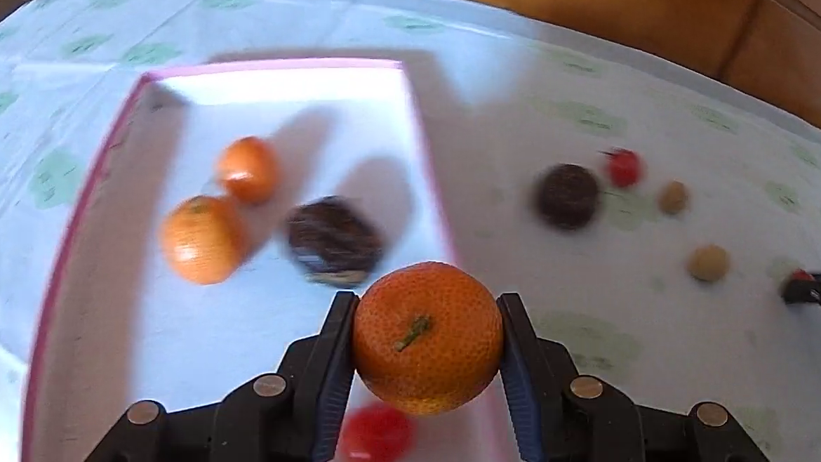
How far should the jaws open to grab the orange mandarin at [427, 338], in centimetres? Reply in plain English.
Edge to edge, the orange mandarin at [427, 338] spans 3.6 centimetres.
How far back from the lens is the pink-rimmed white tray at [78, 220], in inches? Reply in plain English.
The camera is separated from the pink-rimmed white tray at [78, 220] by 6.5 inches.
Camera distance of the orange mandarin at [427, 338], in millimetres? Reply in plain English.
The distance from the camera to the orange mandarin at [427, 338] is 90 millimetres.
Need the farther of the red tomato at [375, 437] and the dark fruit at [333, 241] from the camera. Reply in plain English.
Measured from the camera, the farther of the red tomato at [375, 437] and the dark fruit at [333, 241] is the dark fruit.
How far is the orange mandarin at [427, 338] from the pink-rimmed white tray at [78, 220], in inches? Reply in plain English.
distance from the orange mandarin at [427, 338] to the pink-rimmed white tray at [78, 220] is roughly 7.6 inches
